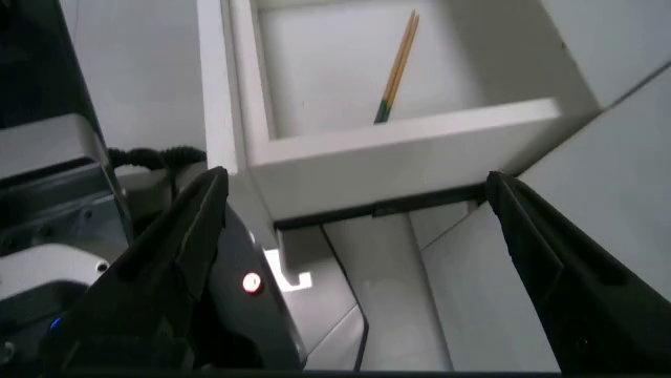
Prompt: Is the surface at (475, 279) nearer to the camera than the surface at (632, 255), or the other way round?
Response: surface at (632, 255)

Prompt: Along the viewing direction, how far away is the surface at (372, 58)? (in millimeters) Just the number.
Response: 451

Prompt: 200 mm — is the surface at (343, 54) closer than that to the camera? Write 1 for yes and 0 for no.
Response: 0

